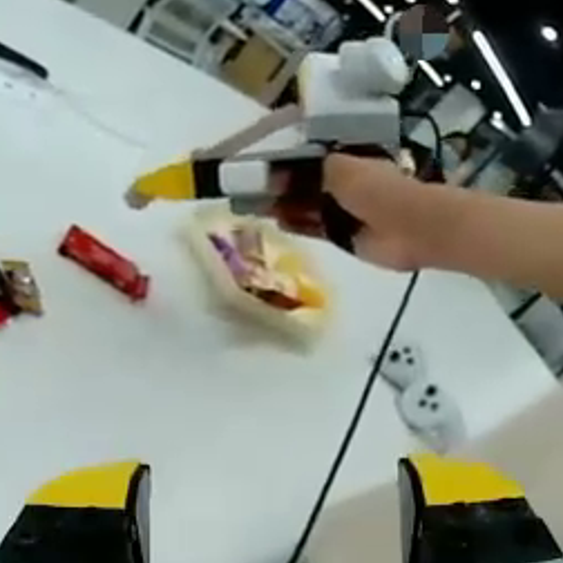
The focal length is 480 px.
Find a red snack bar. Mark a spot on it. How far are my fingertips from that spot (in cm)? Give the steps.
Where the fingertips would meet: at (256, 423), depth ≈ 12.4 cm
Red snack bar: at (81, 246), depth ≈ 37.0 cm
Forward = object depth - fingertip depth = 37.0 - 12.4 = 24.6 cm
Right of the fingertips ≈ -14.9 cm
Down from the fingertips ≈ -4.5 cm
Distance = sqrt(forward^2 + right^2 + down^2) = sqrt(24.6^2 + (-14.9)^2 + (-4.5)^2) = 29.1 cm
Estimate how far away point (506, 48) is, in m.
4.655
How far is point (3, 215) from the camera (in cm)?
34.7
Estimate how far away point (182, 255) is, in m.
0.489
